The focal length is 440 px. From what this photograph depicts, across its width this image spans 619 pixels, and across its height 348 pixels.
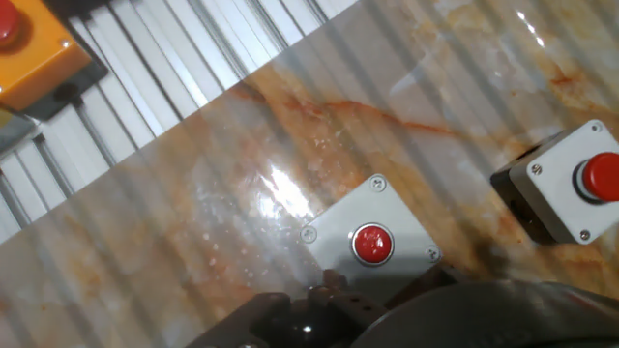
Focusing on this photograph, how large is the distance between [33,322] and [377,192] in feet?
1.005

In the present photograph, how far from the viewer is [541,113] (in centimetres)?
40.0

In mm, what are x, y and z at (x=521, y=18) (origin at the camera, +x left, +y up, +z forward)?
(-193, 147, 412)

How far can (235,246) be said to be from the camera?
0.378m

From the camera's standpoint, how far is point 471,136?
396 mm

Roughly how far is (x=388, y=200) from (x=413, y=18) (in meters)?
0.201

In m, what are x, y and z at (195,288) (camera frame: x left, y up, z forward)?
(0.102, -0.096, 0.372)

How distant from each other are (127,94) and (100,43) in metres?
0.054

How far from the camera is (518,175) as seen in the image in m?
0.340

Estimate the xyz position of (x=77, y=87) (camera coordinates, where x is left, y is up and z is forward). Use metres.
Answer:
(0.207, 0.077, 0.383)

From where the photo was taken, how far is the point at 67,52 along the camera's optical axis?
13.24 inches

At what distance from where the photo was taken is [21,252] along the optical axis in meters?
0.373

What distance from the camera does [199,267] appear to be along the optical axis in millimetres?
375

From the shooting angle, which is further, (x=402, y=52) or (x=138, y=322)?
(x=402, y=52)

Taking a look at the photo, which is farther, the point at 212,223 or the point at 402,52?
the point at 402,52

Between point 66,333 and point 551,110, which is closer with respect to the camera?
point 66,333

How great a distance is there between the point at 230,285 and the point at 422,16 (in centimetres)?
29.9

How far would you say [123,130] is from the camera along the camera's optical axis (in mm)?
392

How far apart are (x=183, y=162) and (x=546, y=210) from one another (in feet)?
0.981

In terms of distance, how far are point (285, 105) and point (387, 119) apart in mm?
93

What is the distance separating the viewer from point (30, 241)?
0.375m
